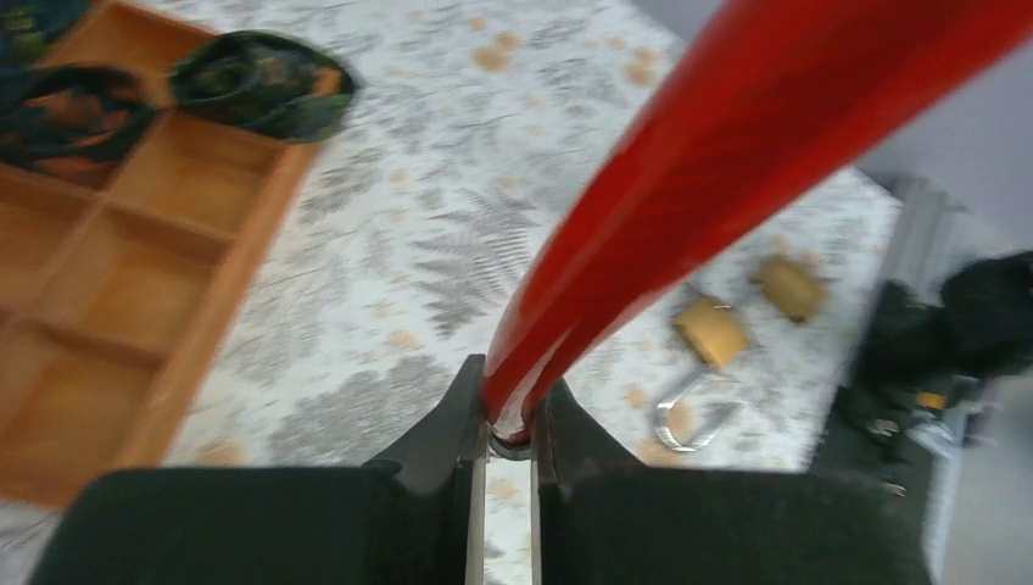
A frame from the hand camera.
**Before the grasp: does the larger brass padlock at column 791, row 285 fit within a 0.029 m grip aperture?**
No

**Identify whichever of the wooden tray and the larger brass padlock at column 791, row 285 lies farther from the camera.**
The larger brass padlock

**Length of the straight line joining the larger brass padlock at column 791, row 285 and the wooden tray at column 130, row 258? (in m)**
Roughly 0.549 m

